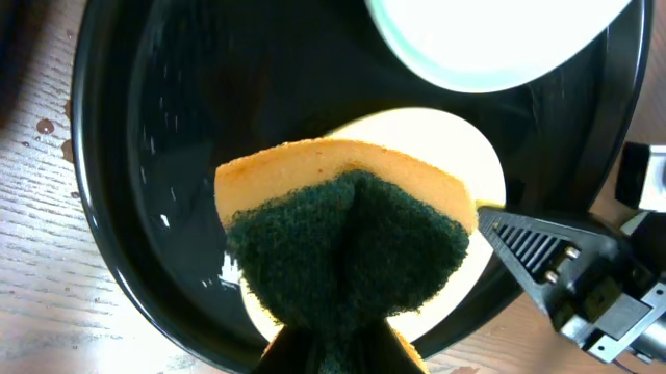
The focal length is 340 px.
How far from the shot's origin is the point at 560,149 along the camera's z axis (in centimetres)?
27.4

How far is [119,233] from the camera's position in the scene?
16.4cm

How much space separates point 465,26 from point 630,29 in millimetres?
150

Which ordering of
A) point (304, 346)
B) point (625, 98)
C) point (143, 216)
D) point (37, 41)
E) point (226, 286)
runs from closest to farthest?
point (304, 346), point (37, 41), point (143, 216), point (226, 286), point (625, 98)

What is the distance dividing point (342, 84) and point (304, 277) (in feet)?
0.445

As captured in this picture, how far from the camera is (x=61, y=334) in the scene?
0.602ft

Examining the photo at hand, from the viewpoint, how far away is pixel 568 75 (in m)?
0.242

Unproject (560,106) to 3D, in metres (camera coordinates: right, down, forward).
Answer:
(0.170, -0.061, 0.253)

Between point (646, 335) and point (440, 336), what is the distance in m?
0.141

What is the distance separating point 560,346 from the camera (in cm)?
45.2

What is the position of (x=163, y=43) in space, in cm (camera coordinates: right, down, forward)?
(-7.4, -6.2, 14.4)

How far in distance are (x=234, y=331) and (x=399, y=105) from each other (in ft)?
0.589

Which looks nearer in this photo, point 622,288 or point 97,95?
point 97,95

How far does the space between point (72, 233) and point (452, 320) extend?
28.6cm

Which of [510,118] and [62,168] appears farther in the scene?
[510,118]

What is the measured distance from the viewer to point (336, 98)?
0.184 m

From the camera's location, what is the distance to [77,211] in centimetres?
16.2

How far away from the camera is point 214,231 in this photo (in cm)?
18.9

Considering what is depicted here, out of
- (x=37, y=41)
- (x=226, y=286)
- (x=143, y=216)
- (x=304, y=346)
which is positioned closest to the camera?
(x=304, y=346)

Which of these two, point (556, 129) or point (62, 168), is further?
point (556, 129)

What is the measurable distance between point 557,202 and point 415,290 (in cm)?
29.4

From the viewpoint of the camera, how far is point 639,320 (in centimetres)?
18.9

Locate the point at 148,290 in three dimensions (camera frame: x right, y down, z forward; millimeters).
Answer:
(-100, 55, 179)
